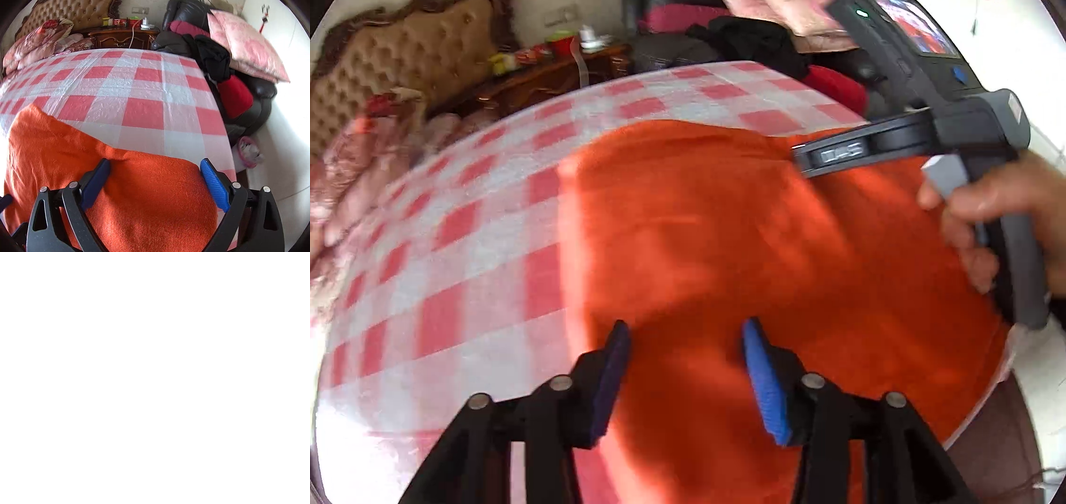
1. Camera-to-checked cloth at pixel (x=135, y=87) range in centimeters?
Somewhere near 20.8 centimeters.
2. Could you tell me how far apart the point at (x=156, y=230) and the pink bin at pixel (x=249, y=153) really are in centimeters?
It's about 79.5 centimeters.
3. Roughly how far is the wooden nightstand at pixel (x=124, y=39) from the checked cloth at pixel (x=135, y=87) in the actual scene in centimeters?
It comes to 84.0 centimeters.
4. Roughly how much farther back than the pink bin at pixel (x=249, y=153) is the wooden nightstand at pixel (x=124, y=39) in centimeters?
Roughly 12.1 centimeters farther from the camera.
